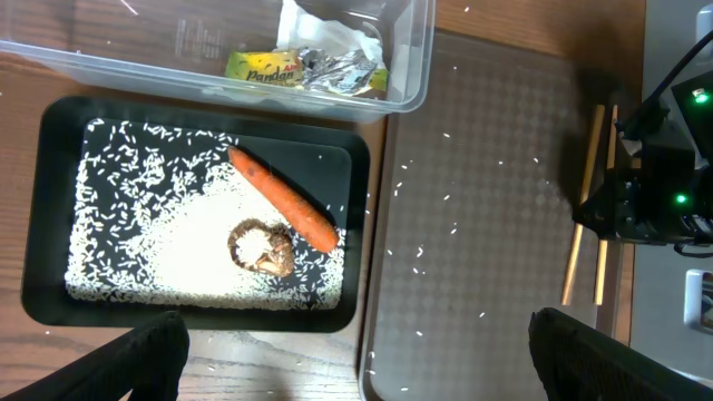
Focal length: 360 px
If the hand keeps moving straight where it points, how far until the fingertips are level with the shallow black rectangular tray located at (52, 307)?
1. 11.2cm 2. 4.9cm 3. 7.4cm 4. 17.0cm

4

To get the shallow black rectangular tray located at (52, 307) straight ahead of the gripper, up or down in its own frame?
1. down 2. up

1

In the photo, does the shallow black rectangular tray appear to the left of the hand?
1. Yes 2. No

1

